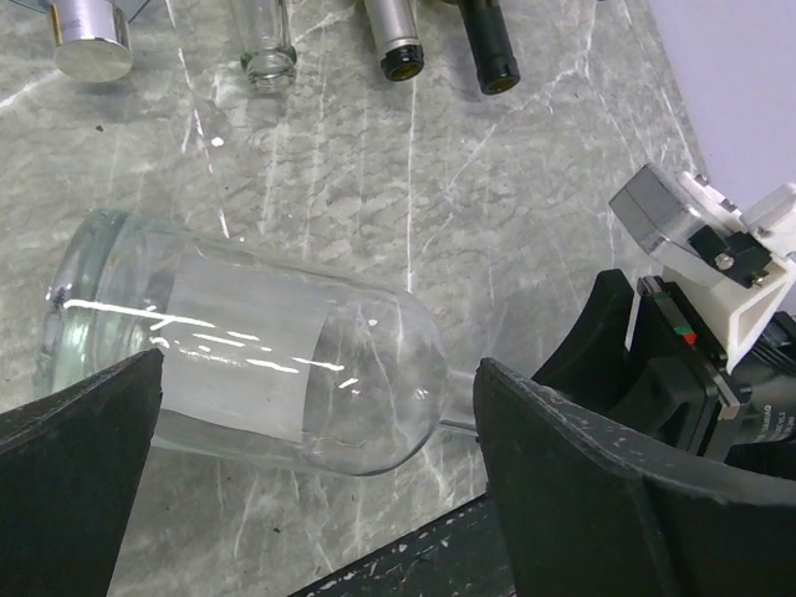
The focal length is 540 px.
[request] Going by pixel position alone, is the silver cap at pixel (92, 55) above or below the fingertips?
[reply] In the picture, the silver cap at pixel (92, 55) is above the fingertips.
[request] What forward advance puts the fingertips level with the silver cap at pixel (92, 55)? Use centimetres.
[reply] Around 15.9 centimetres to go.
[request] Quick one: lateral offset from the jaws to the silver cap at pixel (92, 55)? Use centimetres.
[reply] From here, 10.8 centimetres left.
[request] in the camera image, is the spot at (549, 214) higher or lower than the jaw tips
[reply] The spot at (549, 214) is higher in the camera image.
